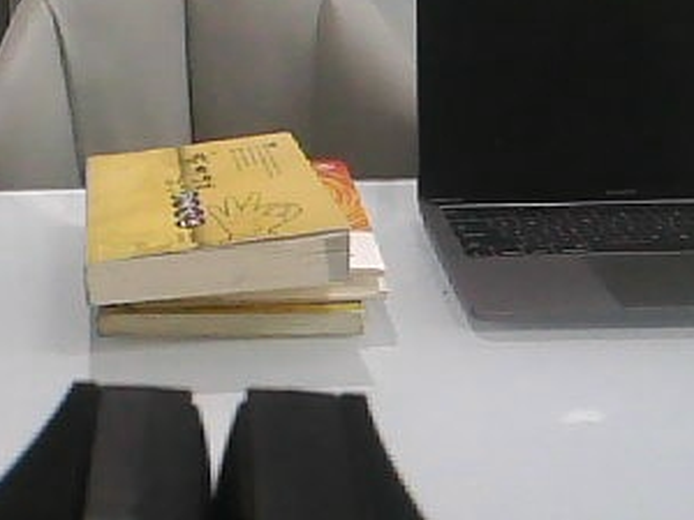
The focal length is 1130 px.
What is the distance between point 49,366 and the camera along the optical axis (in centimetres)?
61.3

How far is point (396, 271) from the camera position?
74.3 cm

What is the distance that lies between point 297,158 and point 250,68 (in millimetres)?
487

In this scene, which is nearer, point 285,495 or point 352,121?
point 285,495

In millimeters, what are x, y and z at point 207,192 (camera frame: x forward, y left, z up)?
(686, 85, 41)

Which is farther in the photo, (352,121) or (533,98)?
(352,121)

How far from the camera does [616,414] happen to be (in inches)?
22.49

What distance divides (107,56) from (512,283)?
1.988 ft

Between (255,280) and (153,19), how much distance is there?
641mm

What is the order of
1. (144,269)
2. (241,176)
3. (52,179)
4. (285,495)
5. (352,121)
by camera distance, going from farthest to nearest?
(352,121), (52,179), (241,176), (144,269), (285,495)

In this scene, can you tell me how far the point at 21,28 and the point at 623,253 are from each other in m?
0.662

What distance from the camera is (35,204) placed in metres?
0.869

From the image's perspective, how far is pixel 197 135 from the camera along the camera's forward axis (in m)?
1.212

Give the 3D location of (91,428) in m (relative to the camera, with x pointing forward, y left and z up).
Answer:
(0.106, 0.024, -0.016)

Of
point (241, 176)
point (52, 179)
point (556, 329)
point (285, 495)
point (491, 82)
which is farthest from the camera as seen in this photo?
point (52, 179)

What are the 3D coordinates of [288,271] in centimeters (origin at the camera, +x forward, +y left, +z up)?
(61.1, 3.2, -0.6)

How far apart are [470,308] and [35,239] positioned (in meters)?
0.325

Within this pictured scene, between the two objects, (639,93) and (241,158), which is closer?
(241,158)

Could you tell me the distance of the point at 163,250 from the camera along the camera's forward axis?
1.972 feet

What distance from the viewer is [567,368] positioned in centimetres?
61.6

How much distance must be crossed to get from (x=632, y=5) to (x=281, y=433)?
779 millimetres

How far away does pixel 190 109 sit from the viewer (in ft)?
3.957

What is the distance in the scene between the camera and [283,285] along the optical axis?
61.1 cm
